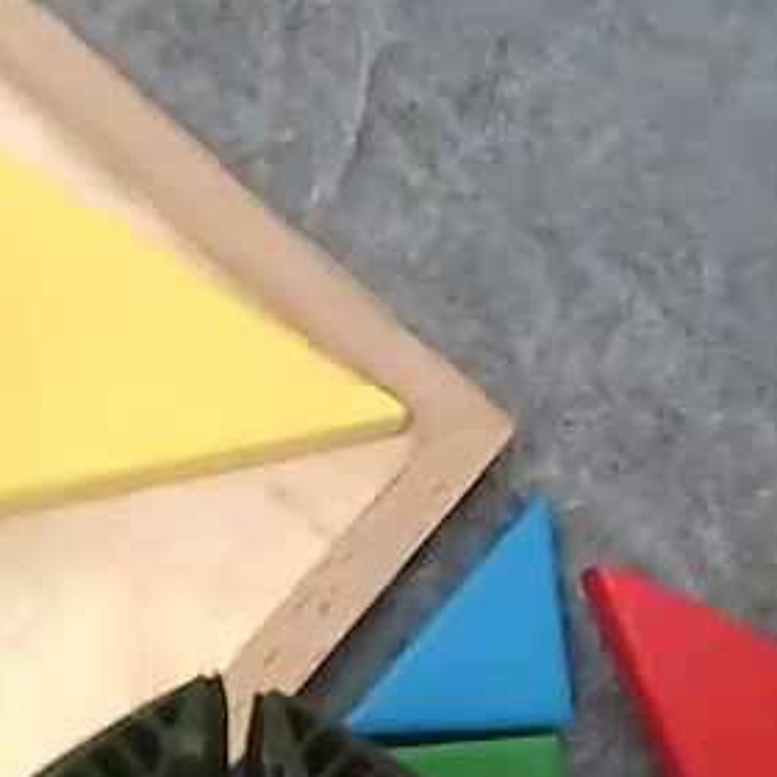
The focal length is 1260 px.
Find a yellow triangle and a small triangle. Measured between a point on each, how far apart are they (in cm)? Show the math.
Yellow triangle: pixel (70, 359), depth ≈ 18.5 cm
Small triangle: pixel (484, 670), depth ≈ 18.0 cm
Gap across the image ≈ 7.5 cm
Depth gap = 18.5 - 18.0 = 0.5 cm
Total distance = √(gap across the image² + depth gap²) = √(7.5² + 0.5²) = 7.5 cm
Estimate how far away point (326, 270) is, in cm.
19.4
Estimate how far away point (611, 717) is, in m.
0.191
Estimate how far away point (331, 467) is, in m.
0.192
